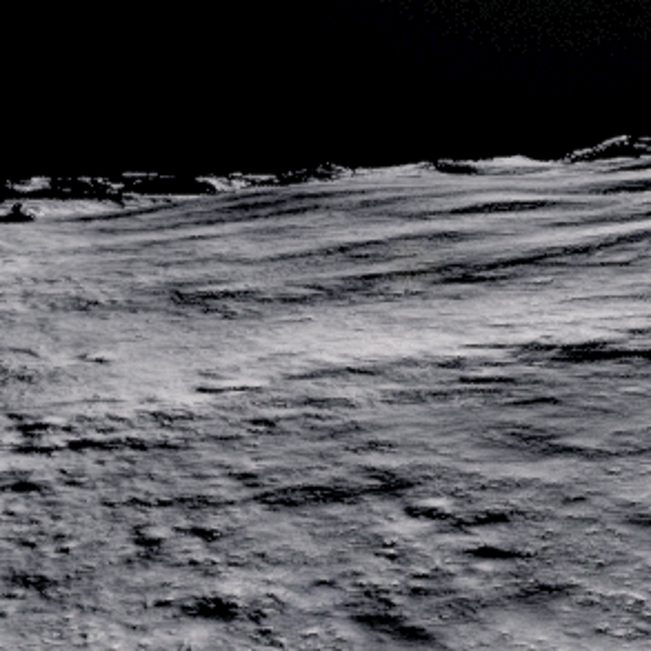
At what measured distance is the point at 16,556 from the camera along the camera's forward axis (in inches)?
450

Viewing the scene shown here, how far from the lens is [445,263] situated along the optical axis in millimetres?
39719

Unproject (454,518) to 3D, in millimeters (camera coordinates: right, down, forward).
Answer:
(1962, 2941, 10371)

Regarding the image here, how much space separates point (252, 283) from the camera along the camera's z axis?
4096 cm

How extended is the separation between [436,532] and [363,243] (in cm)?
4307

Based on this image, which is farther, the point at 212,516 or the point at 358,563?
the point at 212,516

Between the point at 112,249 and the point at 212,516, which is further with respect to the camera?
the point at 112,249

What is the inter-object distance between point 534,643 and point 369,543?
3.25 m

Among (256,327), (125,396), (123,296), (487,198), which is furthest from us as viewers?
(487,198)

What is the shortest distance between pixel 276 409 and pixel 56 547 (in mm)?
7030

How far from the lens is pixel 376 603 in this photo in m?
8.45

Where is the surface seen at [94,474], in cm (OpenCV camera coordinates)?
(-476, 315, 1482)

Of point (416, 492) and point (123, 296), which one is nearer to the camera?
point (416, 492)

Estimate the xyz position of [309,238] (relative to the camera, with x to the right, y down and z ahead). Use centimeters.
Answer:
(-110, -682, 6002)

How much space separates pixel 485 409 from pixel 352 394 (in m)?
3.94

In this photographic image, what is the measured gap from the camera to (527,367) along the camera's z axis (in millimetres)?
18407

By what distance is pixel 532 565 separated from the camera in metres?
8.70

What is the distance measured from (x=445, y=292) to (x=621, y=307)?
9.56m

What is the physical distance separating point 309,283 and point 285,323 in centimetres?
1000

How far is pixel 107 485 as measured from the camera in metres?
14.1

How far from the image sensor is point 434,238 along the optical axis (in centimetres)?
5090

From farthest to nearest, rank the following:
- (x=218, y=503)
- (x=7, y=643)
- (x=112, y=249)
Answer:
(x=112, y=249), (x=218, y=503), (x=7, y=643)

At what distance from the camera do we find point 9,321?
116 ft
